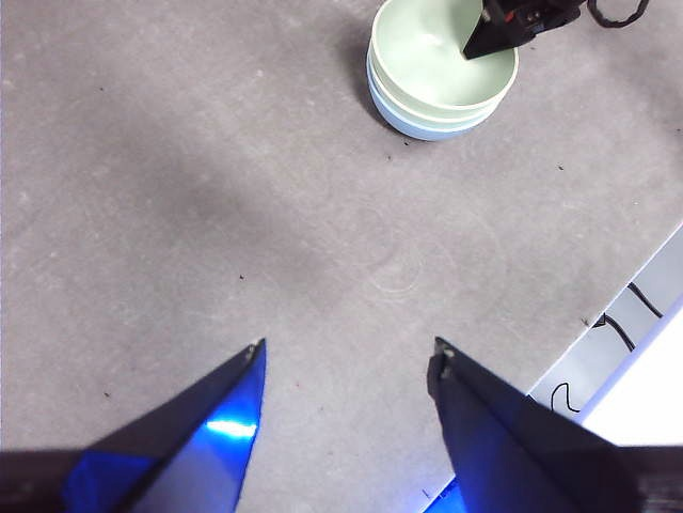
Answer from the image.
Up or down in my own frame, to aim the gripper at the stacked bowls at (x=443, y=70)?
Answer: The gripper should go up.
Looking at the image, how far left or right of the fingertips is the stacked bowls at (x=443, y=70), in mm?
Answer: Estimate: 95 millimeters right.
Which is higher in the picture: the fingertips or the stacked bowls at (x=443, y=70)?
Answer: In the picture, the stacked bowls at (x=443, y=70) appears higher than the fingertips.
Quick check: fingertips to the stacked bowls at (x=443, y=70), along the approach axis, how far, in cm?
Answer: Roughly 42.7 centimeters.
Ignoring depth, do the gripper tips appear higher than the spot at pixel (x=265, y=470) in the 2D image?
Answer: Yes.
